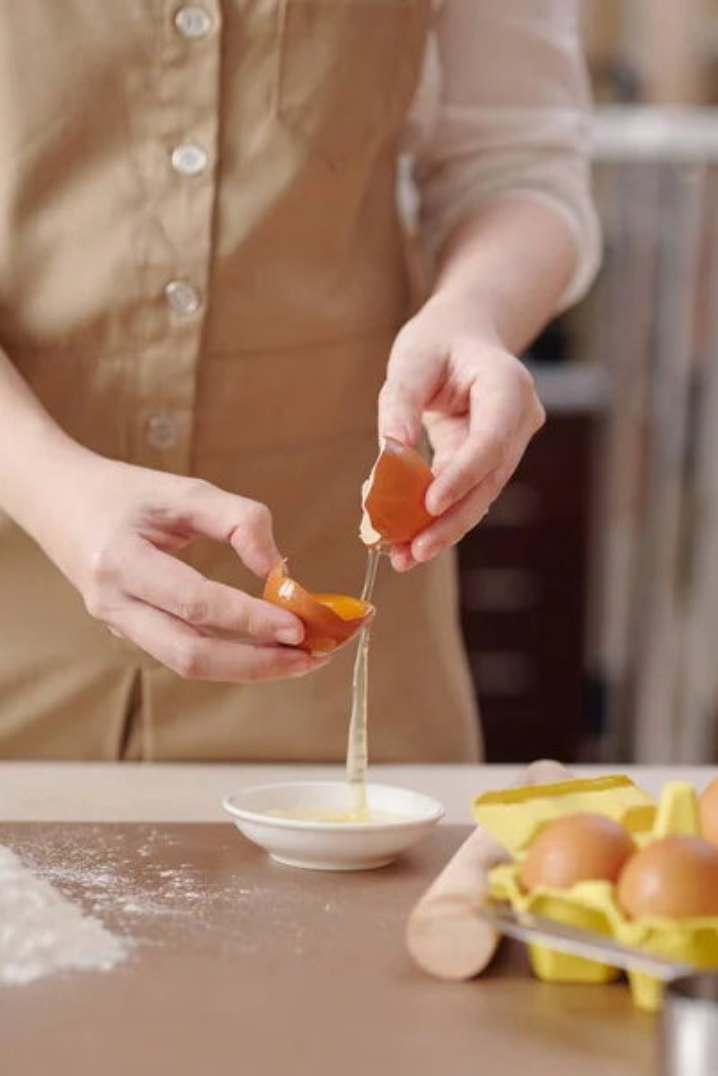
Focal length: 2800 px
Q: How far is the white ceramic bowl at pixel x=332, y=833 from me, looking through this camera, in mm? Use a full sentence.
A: Relative to the camera, the white ceramic bowl at pixel x=332, y=833 sits at a depth of 1300 millimetres.
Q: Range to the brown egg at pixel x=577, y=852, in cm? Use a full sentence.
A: The brown egg at pixel x=577, y=852 is at a depth of 115.9 centimetres.
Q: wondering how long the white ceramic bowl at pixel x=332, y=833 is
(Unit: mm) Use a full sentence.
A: Measured end to end, the white ceramic bowl at pixel x=332, y=833 is approximately 94 millimetres.
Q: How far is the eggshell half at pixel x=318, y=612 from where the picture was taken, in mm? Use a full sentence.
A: The eggshell half at pixel x=318, y=612 appears at a camera distance of 1317 millimetres.
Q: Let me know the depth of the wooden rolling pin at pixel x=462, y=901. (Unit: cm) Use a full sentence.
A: The wooden rolling pin at pixel x=462, y=901 lies at roughly 115.9 centimetres from the camera.
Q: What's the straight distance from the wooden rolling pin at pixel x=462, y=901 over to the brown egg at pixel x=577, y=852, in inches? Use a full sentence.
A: The real-world distance between the wooden rolling pin at pixel x=462, y=901 and the brown egg at pixel x=577, y=852 is approximately 2.0 inches.
